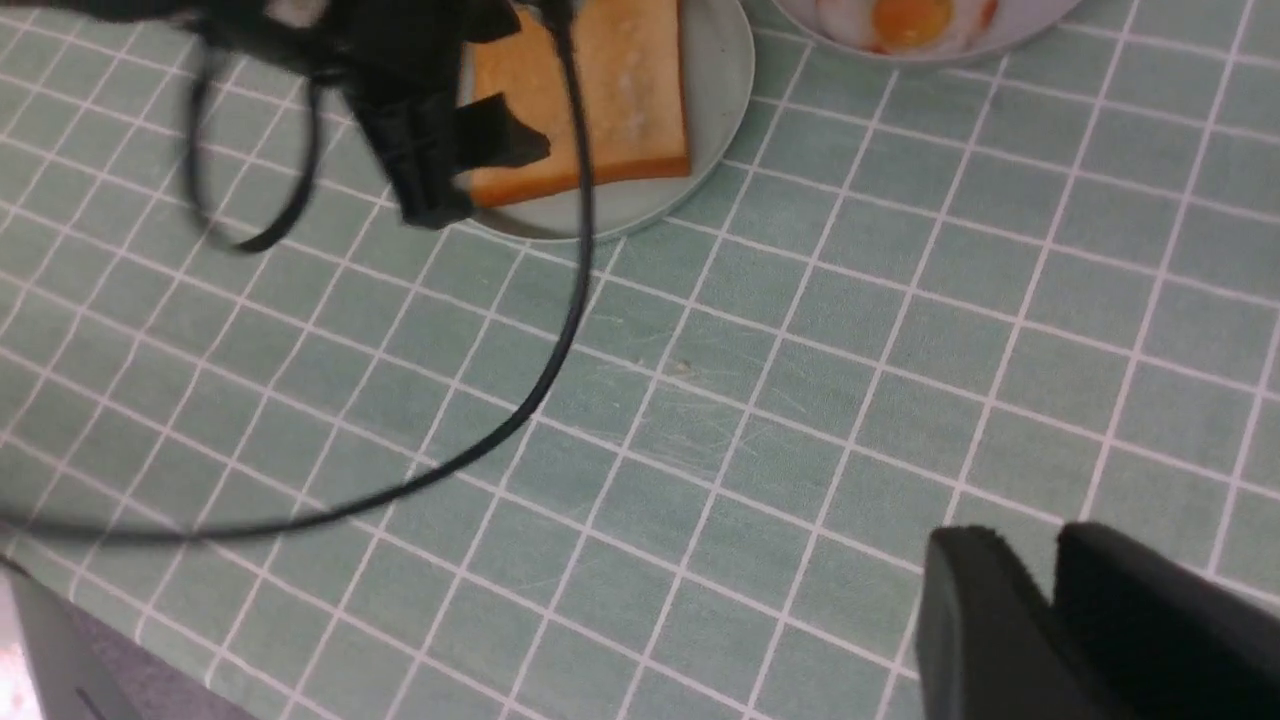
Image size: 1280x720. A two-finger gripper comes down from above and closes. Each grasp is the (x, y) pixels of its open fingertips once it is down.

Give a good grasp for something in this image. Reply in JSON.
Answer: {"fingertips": [[240, 275], [348, 178]]}

